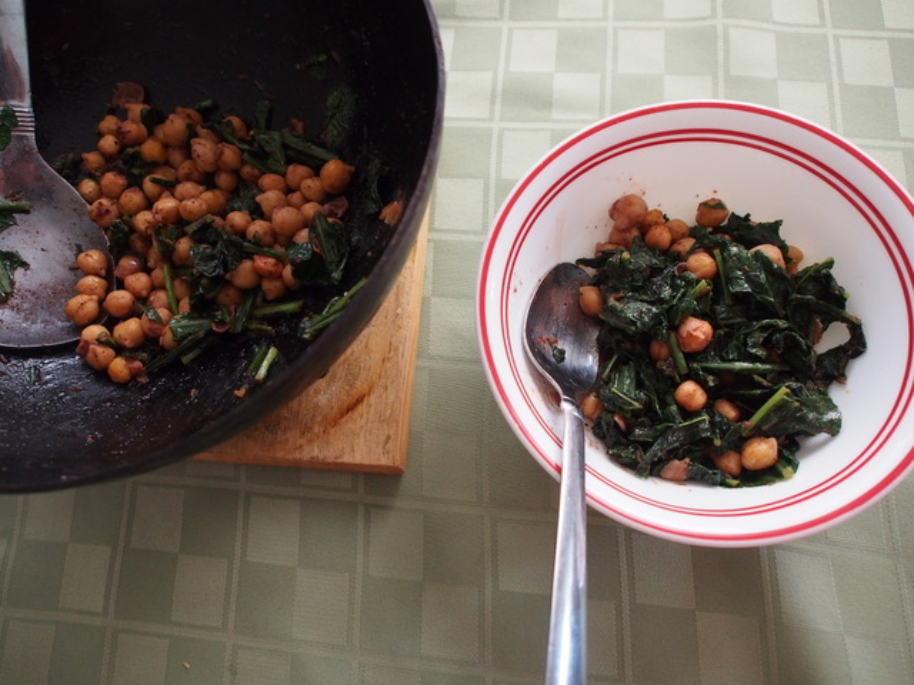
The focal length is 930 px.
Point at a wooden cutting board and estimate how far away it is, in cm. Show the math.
Position in the image: (349, 397)
Opposite edges: (289, 465), (426, 214)
Apparent size = sqrt((426 - 289)^2 + (465 - 214)^2) = 286 px
Real size ≈ 12.0 cm
Distance = focal length * real size / apparent size = 930 * 12.0 / 286 = 39.0 cm
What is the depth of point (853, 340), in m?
0.365
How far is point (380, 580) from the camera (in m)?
0.406
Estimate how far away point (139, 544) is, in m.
0.417
